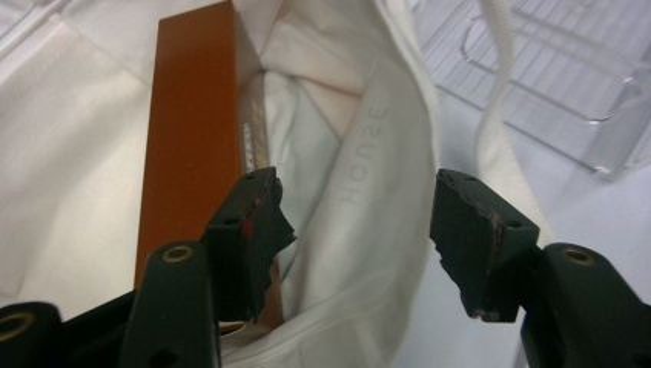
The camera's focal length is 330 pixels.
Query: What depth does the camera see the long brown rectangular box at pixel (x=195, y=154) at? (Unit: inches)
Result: 6.2 inches
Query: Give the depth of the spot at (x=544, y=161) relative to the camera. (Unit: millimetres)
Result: 209 millimetres
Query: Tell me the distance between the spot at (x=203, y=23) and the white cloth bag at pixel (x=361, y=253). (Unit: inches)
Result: 6.2 inches
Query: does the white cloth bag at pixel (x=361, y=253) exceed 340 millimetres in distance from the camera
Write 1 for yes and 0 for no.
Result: 0
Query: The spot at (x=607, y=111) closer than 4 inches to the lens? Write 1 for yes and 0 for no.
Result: 0
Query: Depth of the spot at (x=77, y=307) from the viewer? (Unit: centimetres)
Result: 20.0 centimetres
